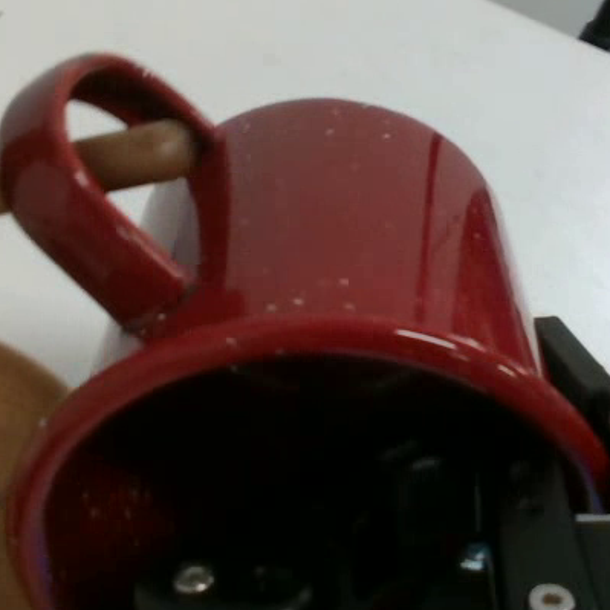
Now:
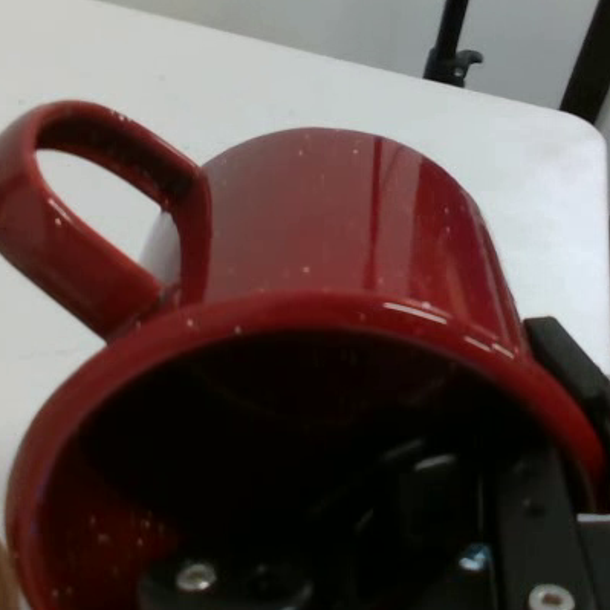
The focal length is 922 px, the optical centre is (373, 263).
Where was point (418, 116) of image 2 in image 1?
[584, 86]
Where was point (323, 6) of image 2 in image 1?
out of view
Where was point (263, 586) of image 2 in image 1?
on the gripper
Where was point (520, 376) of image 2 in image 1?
moved
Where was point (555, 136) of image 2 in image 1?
out of view
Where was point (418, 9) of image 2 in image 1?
out of view
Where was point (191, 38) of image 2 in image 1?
out of view
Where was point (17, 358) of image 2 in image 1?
hidden
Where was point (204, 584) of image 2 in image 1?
on the gripper
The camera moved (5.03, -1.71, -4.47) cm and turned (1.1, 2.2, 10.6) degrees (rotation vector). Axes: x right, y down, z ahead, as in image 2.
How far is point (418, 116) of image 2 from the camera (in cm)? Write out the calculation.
In image 1: (584, 86)
Lens distortion: small
Corrected for the turn = (584, 86) rotated by (-1.1, -2.2, -10.6) degrees = (513, 73)
Shift in x = 513 - 418 = 95 px
Pixels from centre = 513 - 373 = 140 px
Depth = (focal length * move right - pixels from centre * move ahead) / shift = (922 * 5.03 - 140 * (-4.47)) / 95 = (4637.66 - (-625.8)) / 95 = 5263.46 / 95 = 55.4 cm
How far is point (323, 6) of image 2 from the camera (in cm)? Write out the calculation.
In image 1: out of view, so can't triangulate
Depth ≈ 101.3 cm
